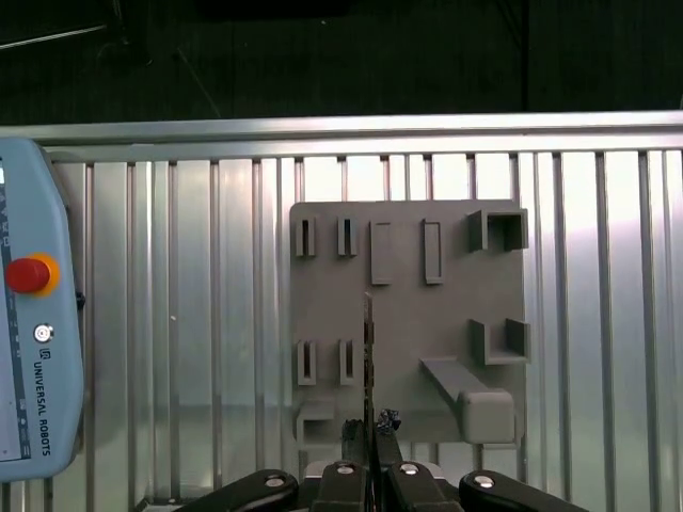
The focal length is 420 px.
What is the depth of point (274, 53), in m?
1.184
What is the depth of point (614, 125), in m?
0.383
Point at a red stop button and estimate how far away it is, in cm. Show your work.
Position in the image: (27, 276)
Edges: (27, 258), (27, 292)
Apparent size = 292 − 258 = 34 px
Real size ≈ 2.7 cm
Depth = focal length × real size ÷ apparent size = 420 × 2.7 ÷ 34 = 33.4 cm
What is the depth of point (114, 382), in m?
0.387
